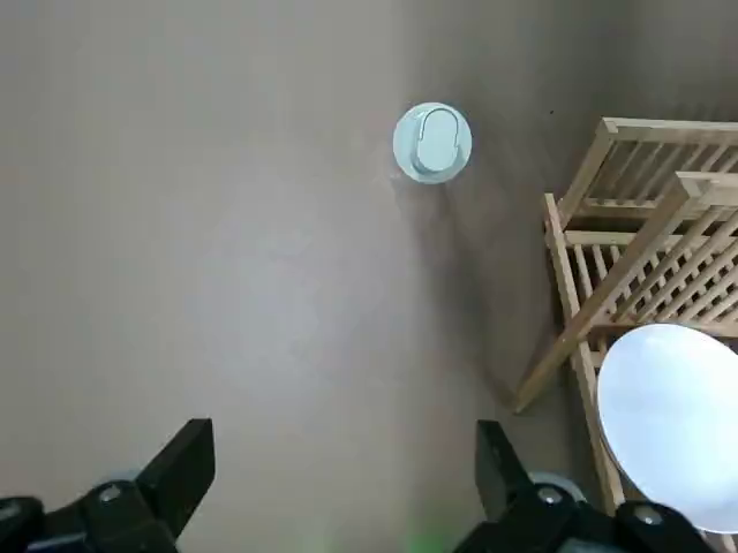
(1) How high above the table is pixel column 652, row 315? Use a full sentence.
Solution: Measured up from the table, pixel column 652, row 315 is at 0.141 m.
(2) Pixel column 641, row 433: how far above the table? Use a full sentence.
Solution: Measured up from the table, pixel column 641, row 433 is at 0.194 m.
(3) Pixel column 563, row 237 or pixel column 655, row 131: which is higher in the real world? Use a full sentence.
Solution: The one that's higher is pixel column 655, row 131.
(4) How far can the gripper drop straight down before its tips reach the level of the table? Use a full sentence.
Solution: To bring its tips level with the table, the hand must descend 0.430 m.
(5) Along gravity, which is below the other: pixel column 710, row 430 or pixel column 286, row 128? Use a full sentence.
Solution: The one that's lower is pixel column 286, row 128.
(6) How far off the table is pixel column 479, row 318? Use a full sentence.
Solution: Pixel column 479, row 318 is 0.000 m above the table.
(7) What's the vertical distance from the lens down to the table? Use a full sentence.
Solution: The lens's height over the table is 0.572 m.
